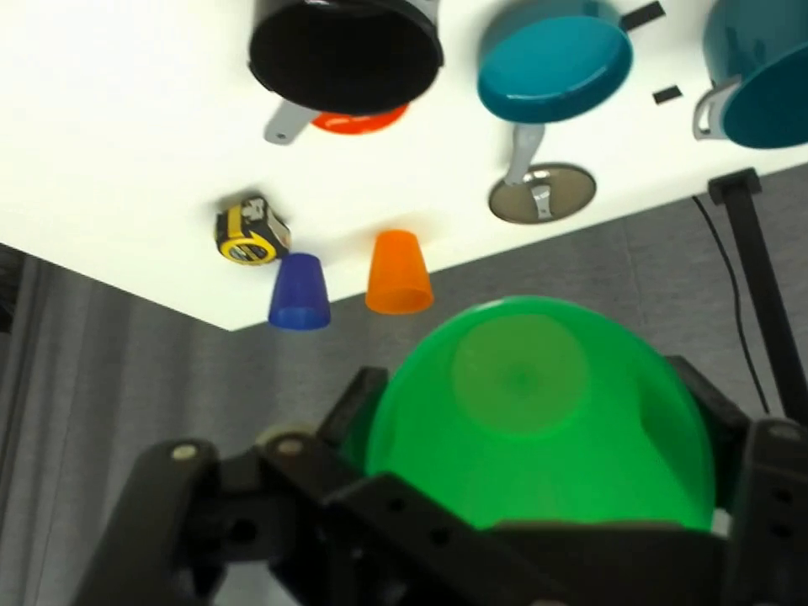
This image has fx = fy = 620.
How wide is the blue cup at [299, 289] from the gripper's point of view? Report lengths in millimeters.
Roughly 64 mm.
What's the distance from my viewpoint to the orange cup at [398, 273]? Report lengths in millimeters.
Roughly 695 mm.
What's the actual width across the orange cup at [398, 273]? Report lengths in millimeters.
Roughly 68 mm.
Which of these is closer to the viewer: the green cup at [524, 471] or the tape measure?
The green cup.
